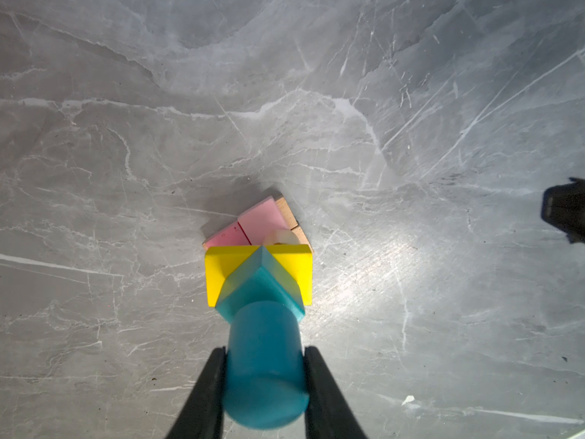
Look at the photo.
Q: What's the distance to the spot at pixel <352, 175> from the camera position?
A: Depth: 8.3 inches.
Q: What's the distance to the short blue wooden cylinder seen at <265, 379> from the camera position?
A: Depth: 3.1 inches.
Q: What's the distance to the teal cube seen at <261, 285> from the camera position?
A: Depth: 4.4 inches.
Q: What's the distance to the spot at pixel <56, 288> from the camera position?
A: Depth: 8.3 inches.
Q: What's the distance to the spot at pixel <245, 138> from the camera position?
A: Depth: 7.8 inches.
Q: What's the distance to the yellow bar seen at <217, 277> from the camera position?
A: Depth: 5.5 inches.
